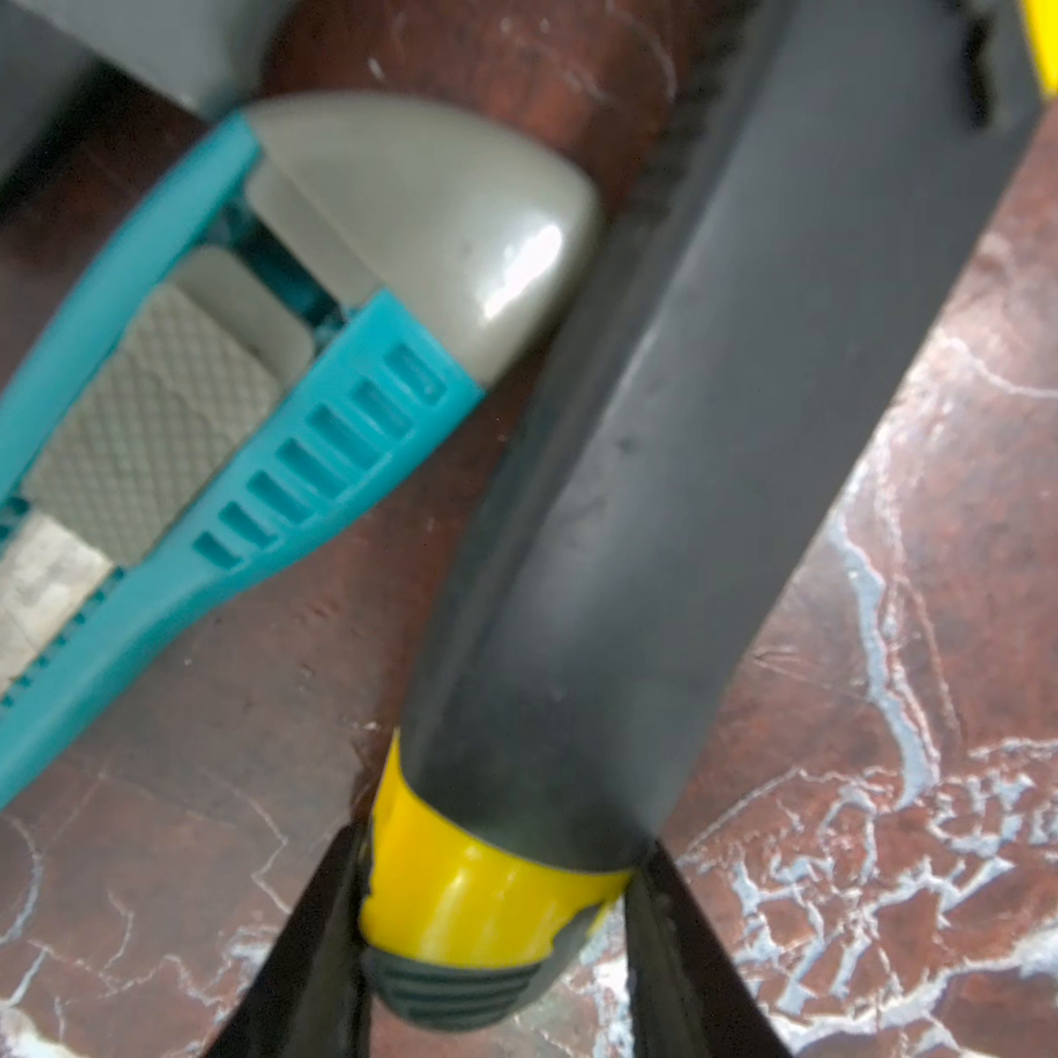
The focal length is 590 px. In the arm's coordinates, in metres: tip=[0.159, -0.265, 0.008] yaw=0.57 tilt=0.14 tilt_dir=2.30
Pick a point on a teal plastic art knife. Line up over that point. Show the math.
Teal plastic art knife: pixel (345, 262)
Spot straight below the gripper: (515, 861)
Offset right in the picture ≈ -0.015 m
Offset up in the picture ≈ 0.082 m
Picture right, in the arm's axes = (cos(yaw), sin(yaw)) = (cos(0.57), sin(0.57)) = (0.842, 0.540)
Picture up, in the arm's axes = (-sin(yaw), cos(yaw)) = (-0.540, 0.842)
Move = offset right * picture right + offset up * picture up = -0.015 * (0.842, 0.540) + 0.082 * (-0.540, 0.842) = (-0.057, 0.061) m
New position = tip + move = (0.159, -0.265) + (-0.057, 0.061) = (0.102, -0.204) m
Distance to move = sqrt((-0.057)^2 + 0.061^2) = 0.083 m
Lined up already (within 0.02 m)? 0.083 >= 0.02, so no
